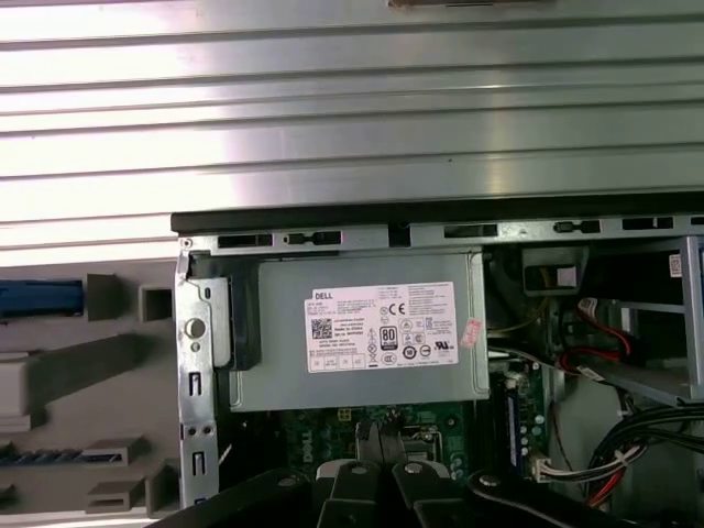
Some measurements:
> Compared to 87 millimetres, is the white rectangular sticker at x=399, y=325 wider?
no
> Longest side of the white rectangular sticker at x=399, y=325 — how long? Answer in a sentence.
It measures roughly 77 millimetres.
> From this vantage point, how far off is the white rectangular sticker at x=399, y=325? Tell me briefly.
Roughly 223 millimetres.
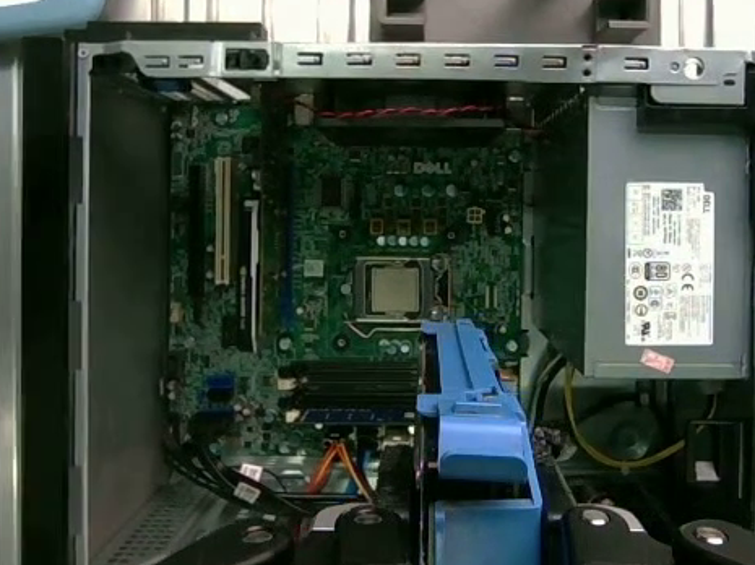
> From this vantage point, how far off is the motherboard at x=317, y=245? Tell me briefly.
Roughly 443 millimetres.
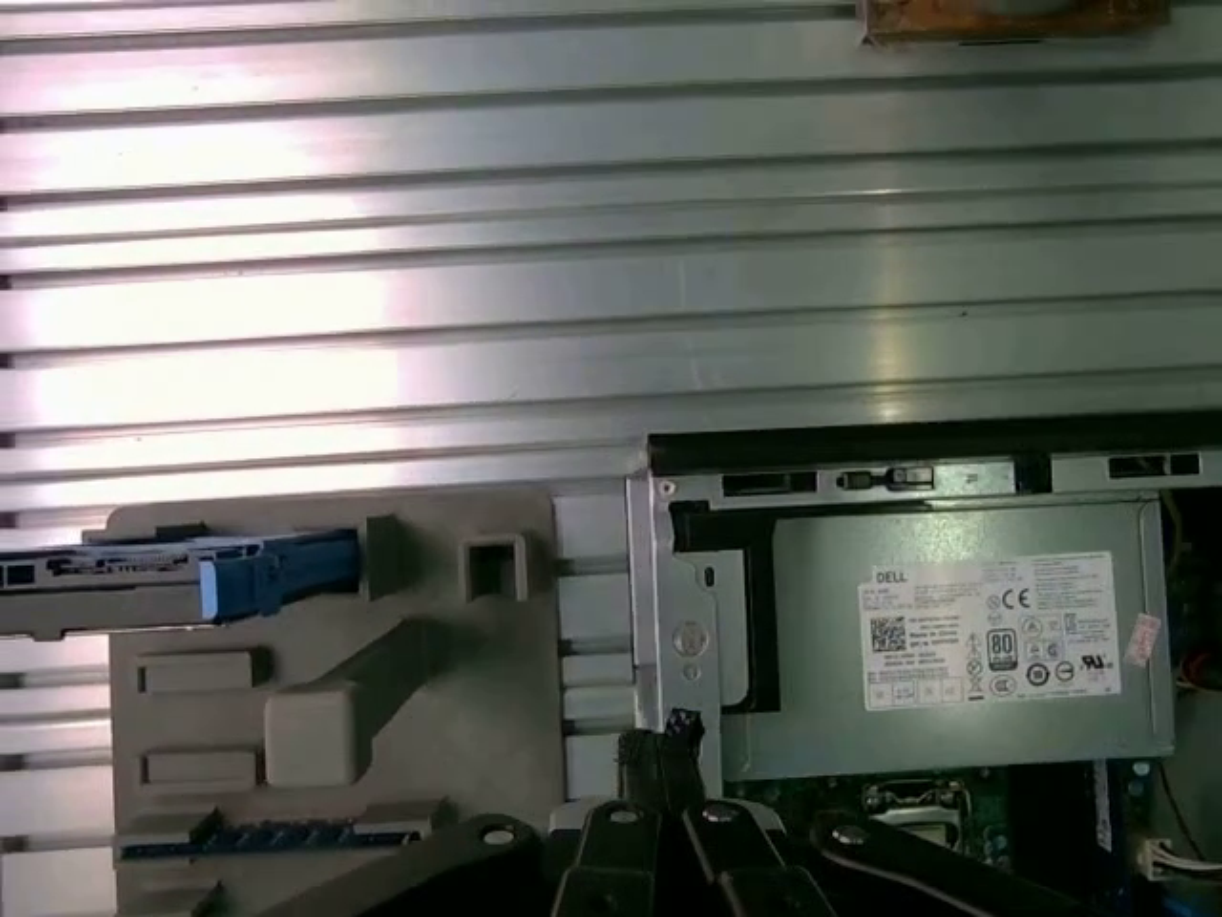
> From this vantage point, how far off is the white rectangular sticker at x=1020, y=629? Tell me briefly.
Roughly 221 millimetres.
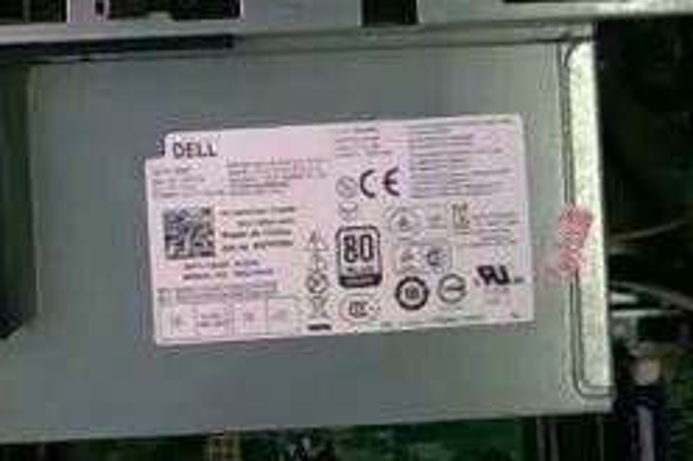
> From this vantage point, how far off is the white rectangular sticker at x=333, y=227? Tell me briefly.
Roughly 223 millimetres.
